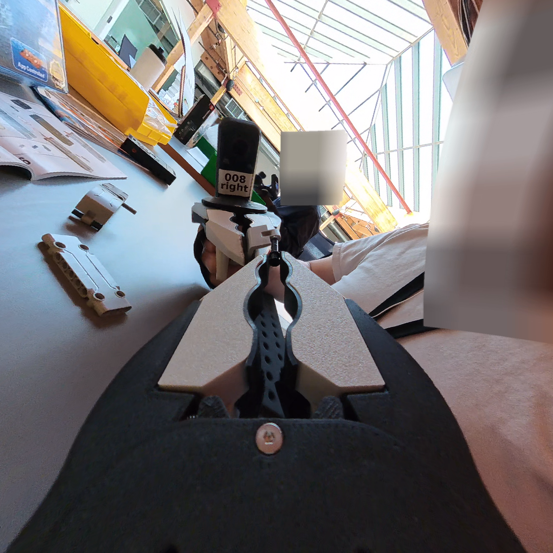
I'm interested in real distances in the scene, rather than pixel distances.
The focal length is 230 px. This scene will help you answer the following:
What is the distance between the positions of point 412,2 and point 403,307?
6.59 meters

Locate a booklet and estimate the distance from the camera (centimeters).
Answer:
(45, 149), 23.1 centimeters

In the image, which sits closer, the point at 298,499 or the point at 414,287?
the point at 298,499

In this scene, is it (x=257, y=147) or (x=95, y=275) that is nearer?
(x=95, y=275)

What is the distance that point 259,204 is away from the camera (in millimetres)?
281

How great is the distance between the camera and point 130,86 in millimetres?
505

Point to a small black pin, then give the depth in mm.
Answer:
(273, 259), 139 mm

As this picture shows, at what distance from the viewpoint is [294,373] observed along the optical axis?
0.07m

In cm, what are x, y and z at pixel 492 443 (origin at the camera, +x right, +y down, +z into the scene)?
(17.1, 13.3, 18.4)

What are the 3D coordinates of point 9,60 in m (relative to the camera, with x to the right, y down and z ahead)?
(-0.281, -0.227, 0.244)

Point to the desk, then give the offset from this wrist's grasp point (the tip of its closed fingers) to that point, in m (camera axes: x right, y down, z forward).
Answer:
[143,254], offset (-0.141, -0.009, 0.095)

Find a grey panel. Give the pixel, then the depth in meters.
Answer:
(85, 273), 0.160 meters

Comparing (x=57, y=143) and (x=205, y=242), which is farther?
(x=57, y=143)

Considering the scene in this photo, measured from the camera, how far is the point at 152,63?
0.84 m

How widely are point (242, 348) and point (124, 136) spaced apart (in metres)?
0.65

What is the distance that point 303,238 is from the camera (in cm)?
137.7

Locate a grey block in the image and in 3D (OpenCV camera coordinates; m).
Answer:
[97, 206], at (-0.161, -0.063, 0.209)

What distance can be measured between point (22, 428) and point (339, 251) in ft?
1.39

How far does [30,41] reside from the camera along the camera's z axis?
0.26 m

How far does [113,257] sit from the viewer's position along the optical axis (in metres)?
0.21

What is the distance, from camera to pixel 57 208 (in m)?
0.20

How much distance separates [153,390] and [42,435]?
78 millimetres
